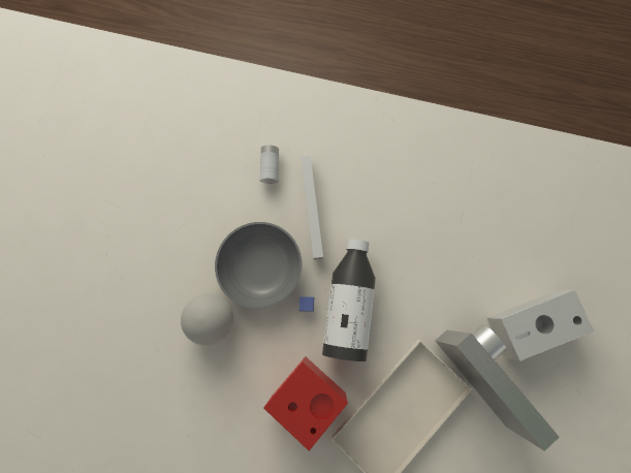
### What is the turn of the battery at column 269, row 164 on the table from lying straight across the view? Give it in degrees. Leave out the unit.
90

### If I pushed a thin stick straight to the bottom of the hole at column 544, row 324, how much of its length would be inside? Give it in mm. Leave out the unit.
29

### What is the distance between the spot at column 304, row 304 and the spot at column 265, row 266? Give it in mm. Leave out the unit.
77

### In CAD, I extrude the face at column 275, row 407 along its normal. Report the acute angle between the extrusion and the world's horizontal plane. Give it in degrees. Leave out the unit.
90

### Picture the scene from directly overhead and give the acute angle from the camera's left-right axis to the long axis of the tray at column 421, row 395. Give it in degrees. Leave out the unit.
46

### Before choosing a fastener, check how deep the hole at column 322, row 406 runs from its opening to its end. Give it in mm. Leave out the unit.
6

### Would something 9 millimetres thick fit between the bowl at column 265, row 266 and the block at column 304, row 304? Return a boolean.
True

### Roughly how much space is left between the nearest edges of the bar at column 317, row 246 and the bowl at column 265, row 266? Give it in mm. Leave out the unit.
18

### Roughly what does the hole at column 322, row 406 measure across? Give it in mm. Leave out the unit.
29

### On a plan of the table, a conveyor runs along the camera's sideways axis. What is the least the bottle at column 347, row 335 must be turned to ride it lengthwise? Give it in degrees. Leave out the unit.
82

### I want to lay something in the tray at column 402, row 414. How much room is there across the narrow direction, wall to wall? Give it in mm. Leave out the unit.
87

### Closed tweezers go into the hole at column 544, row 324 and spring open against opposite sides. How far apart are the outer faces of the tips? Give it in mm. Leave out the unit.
24

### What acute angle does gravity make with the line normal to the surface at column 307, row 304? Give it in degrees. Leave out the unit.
1

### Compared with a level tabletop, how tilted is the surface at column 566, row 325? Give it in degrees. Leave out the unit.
0

